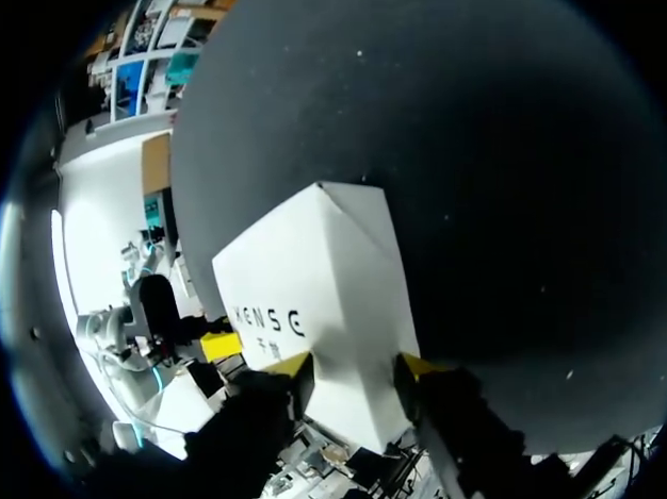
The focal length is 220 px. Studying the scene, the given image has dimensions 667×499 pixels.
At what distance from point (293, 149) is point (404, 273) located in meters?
0.113

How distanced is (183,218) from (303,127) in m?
0.556

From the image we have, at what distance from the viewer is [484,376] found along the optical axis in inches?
3.47

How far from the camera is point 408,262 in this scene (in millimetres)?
109

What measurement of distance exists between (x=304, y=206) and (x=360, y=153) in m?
0.049

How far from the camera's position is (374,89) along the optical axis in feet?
0.310

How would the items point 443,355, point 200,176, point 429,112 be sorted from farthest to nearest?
point 200,176 → point 443,355 → point 429,112

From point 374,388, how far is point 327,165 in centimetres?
12.5

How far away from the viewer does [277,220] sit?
10.5 cm

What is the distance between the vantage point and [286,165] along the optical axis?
0.515ft

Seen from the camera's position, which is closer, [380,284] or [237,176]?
[380,284]

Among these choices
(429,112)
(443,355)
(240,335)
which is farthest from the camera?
(240,335)

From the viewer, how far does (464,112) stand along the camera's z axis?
2.76 inches

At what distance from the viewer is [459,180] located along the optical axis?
81 millimetres

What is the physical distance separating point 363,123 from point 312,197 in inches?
2.22

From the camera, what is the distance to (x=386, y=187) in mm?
107

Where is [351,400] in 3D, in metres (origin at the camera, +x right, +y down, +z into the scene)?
(0.008, 0.075, 0.093)

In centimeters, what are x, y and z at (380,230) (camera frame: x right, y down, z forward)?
(2.2, -0.9, 10.4)

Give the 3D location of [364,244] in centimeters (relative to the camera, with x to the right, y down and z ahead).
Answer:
(1.3, -0.2, 9.3)

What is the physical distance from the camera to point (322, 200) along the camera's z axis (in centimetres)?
8.5

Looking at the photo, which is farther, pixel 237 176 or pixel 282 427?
pixel 237 176

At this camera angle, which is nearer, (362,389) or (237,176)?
(362,389)

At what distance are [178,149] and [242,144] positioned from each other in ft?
1.532
